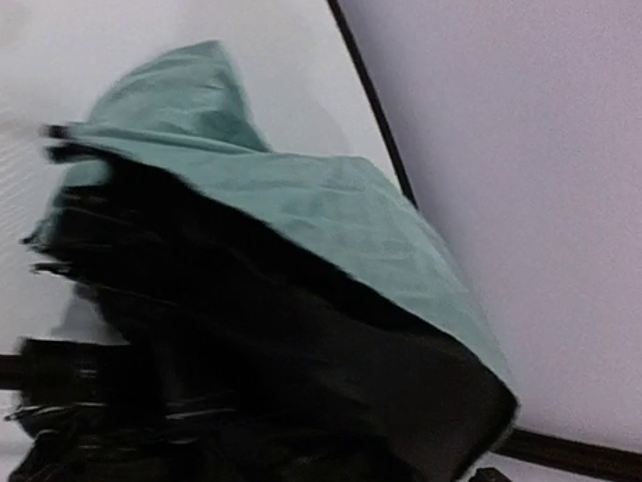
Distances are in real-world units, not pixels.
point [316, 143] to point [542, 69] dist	0.204 m
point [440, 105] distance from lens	0.440 m
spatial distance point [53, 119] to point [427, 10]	0.324 m
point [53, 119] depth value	0.254 m
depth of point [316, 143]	0.399 m
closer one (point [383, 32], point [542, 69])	point [542, 69]
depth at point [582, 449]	0.504 m
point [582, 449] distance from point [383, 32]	0.537 m
